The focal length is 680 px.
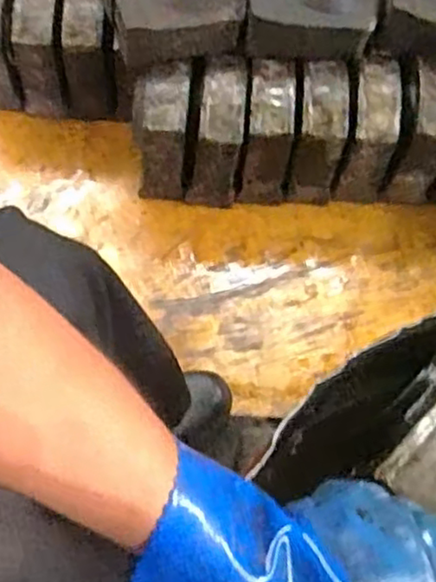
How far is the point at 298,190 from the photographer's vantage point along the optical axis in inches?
42.38

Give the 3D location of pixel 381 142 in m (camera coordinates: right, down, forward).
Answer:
(0.232, -0.212, 0.984)

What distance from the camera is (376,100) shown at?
97.1 cm

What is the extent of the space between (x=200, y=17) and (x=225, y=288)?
388 millimetres

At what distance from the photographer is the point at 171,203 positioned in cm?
109.3

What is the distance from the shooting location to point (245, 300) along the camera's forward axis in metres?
1.02

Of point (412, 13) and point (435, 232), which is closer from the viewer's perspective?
point (412, 13)

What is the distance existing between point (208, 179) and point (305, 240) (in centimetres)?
18.6

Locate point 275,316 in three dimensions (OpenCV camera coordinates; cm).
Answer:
(8.4, 3.8, 100.5)

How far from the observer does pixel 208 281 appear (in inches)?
40.62

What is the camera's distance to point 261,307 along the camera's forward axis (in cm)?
101.1

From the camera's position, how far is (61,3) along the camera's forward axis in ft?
3.42

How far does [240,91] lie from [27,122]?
0.41 m

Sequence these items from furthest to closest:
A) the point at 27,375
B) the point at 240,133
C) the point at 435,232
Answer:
the point at 435,232 → the point at 240,133 → the point at 27,375

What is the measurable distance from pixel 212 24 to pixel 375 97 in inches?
9.95

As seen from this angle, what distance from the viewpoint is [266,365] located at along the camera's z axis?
96.1 cm

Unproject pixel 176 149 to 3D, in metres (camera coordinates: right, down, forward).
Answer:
(-0.062, -0.207, 0.995)

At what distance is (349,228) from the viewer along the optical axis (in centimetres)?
109.2

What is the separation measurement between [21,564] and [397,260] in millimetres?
689

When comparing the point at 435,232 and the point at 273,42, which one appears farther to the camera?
the point at 435,232

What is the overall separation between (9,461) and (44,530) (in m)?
0.54

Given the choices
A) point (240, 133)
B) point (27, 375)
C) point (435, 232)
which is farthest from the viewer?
point (435, 232)
